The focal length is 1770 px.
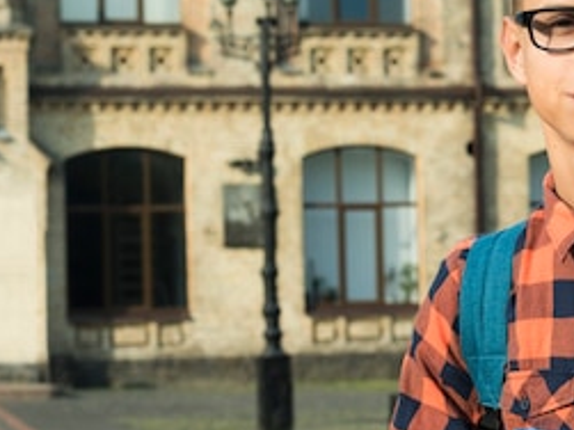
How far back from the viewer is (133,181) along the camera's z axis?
98.3ft

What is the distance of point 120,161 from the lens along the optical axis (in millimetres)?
29938

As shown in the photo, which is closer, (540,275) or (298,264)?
(540,275)

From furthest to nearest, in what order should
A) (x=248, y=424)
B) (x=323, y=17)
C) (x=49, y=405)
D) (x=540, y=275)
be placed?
1. (x=323, y=17)
2. (x=49, y=405)
3. (x=248, y=424)
4. (x=540, y=275)

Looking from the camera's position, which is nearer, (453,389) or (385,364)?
(453,389)

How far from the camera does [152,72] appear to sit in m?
30.0

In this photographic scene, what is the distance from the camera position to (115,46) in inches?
1179

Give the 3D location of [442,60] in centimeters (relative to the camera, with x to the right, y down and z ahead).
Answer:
(272, -269, 3103)

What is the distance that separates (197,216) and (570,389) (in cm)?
2780

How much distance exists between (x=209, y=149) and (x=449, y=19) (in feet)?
16.0

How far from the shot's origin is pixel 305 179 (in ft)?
100

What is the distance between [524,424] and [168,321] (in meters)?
27.7

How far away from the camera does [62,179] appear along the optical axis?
96.7 ft

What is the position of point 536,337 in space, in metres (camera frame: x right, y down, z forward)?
(0.32, 0.15, 2.23)

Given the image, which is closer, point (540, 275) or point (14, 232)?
point (540, 275)

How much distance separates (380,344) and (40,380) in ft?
19.4

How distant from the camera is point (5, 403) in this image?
87.2 ft

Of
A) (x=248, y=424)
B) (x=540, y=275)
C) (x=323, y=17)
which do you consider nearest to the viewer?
(x=540, y=275)

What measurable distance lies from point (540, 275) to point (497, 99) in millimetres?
29151

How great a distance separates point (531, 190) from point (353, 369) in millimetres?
4613

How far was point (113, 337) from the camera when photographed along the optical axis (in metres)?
29.6

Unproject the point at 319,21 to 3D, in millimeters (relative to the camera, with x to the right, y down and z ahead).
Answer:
(556, -3335, 30771)

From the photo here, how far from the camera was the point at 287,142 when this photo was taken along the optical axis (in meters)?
30.3
